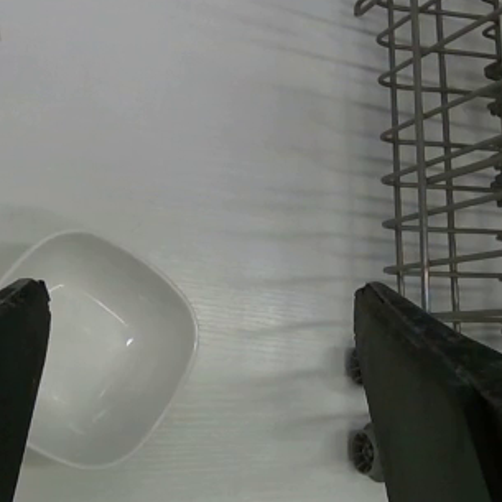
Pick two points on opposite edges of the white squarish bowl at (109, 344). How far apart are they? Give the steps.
Actual size ≈ 11.1 cm
Opposite edges: (83, 230), (126, 457)
Apparent size = √((126 - 83)² + (457 - 230)²) = 231 px
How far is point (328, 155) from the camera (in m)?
0.440
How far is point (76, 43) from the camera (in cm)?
38.1
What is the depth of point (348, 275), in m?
0.429
